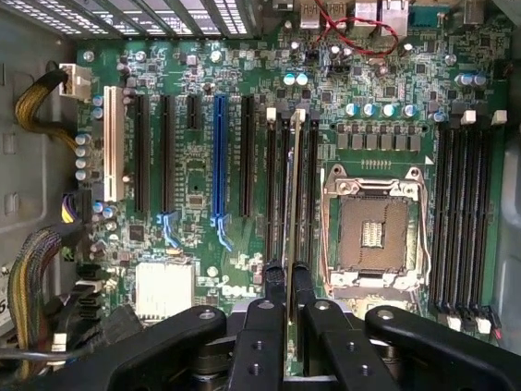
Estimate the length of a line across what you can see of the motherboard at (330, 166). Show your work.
Real size ≈ 31.6 cm
Edges: (77, 158), (500, 172)
Apparent size = √((500 − 77)² + (172 − 158)²) = 423 px
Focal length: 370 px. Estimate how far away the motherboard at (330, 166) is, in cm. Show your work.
Depth = focal length × real size / apparent size = 370 × 31.6 / 423 = 27.6 cm
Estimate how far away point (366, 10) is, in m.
0.235
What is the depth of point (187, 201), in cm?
28.3
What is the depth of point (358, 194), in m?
0.269
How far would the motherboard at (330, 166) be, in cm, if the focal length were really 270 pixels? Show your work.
Depth = focal length × real size / apparent size = 270 × 31.6 / 423 = 20.2 cm
